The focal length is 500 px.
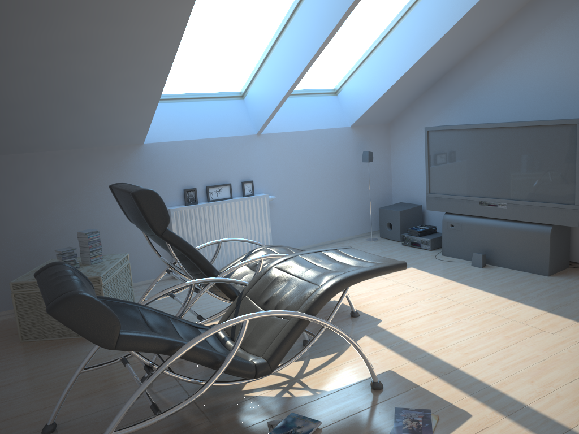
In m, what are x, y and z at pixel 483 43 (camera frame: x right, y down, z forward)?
(2.11, -1.90, 5.47)

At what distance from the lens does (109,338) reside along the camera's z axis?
2.17m

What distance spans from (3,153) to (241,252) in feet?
8.56

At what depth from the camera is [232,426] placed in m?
2.71

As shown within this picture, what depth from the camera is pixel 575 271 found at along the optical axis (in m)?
4.80

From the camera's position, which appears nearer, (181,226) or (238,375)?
(238,375)

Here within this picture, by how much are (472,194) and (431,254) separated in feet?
2.85

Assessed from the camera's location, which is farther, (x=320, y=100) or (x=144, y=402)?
(x=320, y=100)

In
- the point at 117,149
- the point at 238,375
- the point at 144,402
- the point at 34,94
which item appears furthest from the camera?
the point at 117,149

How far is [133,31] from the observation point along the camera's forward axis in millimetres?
3604

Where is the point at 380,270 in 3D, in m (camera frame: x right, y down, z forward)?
(0.54, 0.32, 2.97)

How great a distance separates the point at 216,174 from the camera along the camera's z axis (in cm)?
571

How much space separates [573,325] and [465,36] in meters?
3.12

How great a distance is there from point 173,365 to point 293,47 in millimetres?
3184

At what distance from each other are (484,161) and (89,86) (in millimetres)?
3801

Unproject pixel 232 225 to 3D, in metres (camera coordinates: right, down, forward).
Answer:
(-0.65, 0.10, 5.75)

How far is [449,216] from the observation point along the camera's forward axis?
557cm

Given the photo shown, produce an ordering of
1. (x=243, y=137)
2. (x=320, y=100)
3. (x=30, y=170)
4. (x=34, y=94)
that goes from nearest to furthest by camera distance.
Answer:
1. (x=34, y=94)
2. (x=30, y=170)
3. (x=243, y=137)
4. (x=320, y=100)

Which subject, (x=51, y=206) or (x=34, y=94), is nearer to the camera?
(x=34, y=94)

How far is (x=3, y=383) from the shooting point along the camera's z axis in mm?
3393

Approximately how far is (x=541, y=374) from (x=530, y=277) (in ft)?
6.35

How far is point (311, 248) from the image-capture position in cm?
647

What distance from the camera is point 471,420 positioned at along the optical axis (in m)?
2.61
